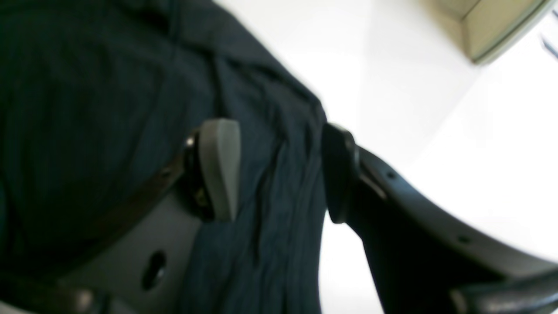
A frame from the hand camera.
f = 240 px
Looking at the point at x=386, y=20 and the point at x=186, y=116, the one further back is the point at x=386, y=20.
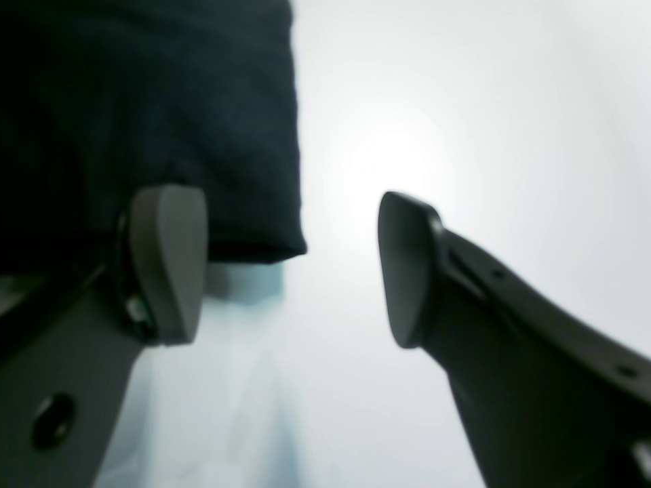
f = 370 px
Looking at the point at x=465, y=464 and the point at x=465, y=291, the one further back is the point at x=465, y=464.
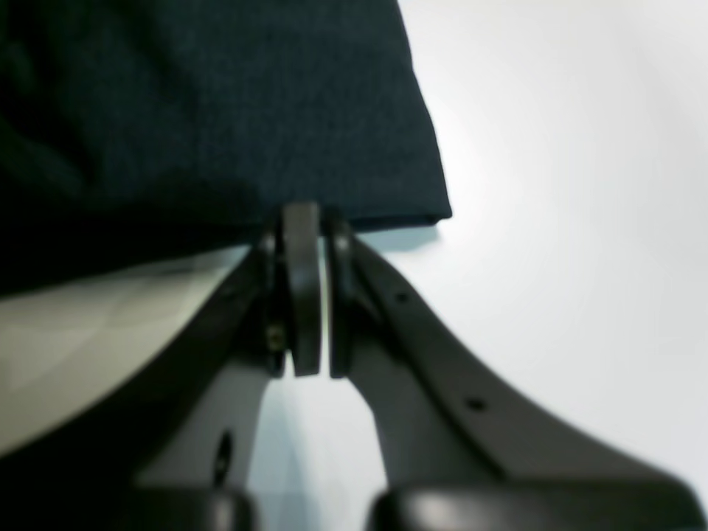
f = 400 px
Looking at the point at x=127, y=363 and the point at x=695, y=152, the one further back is the point at x=695, y=152.
